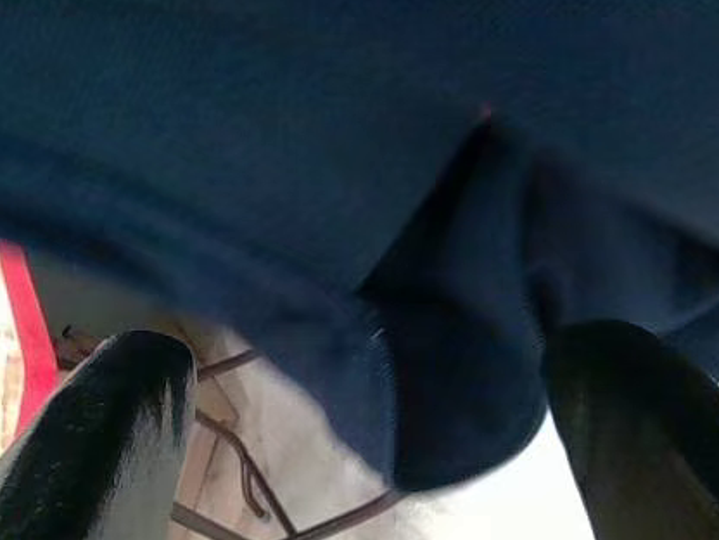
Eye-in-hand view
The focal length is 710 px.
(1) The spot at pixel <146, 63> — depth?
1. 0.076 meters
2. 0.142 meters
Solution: 1. 0.076 meters
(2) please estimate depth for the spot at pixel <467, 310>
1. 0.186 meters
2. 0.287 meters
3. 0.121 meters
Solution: 3. 0.121 meters
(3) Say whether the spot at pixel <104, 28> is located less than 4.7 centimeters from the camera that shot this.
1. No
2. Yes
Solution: 1. No
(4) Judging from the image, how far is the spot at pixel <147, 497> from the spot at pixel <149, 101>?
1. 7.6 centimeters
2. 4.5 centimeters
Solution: 2. 4.5 centimeters
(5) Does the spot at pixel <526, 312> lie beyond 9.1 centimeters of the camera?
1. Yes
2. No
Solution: 1. Yes
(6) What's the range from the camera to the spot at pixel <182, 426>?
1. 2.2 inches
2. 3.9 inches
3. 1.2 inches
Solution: 2. 3.9 inches
